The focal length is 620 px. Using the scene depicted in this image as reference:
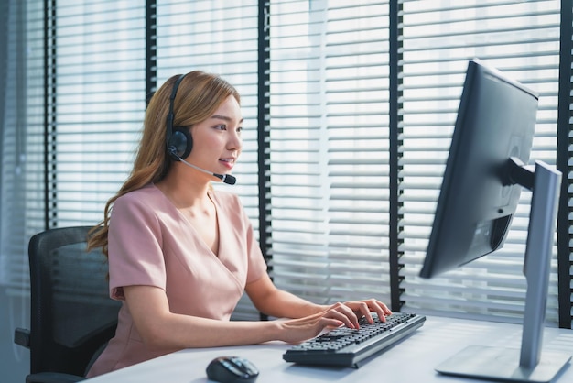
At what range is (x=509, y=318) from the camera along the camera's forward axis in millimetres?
2006

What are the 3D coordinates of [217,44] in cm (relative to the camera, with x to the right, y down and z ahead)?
(-28, -60, 257)

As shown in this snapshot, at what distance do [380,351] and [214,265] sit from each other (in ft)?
1.90

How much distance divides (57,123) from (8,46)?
45 centimetres

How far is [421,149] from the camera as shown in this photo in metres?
2.14

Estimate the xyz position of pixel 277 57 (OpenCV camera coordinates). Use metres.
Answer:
(-0.03, -0.52, 2.42)

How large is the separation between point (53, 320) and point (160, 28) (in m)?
1.42

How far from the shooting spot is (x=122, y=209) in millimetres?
1710

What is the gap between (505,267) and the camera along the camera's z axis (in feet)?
6.63

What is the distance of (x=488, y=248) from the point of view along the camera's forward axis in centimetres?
133

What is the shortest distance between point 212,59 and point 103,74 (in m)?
0.59

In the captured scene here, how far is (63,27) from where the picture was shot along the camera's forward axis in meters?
2.91

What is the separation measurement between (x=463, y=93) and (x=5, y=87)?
8.36 ft

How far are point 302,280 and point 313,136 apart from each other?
1.79ft

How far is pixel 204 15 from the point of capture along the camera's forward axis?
260 cm

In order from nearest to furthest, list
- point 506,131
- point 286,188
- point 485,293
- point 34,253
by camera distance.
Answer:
point 506,131 → point 34,253 → point 485,293 → point 286,188

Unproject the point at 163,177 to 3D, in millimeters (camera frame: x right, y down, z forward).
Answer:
(-374, -43, 1896)

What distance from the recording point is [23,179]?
2.99 metres

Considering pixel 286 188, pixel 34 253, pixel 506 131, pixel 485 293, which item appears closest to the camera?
pixel 506 131

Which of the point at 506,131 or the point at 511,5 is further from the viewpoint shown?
the point at 511,5

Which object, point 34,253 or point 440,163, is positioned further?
point 440,163

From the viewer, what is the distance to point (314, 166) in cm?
236

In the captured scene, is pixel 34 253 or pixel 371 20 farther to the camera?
pixel 371 20
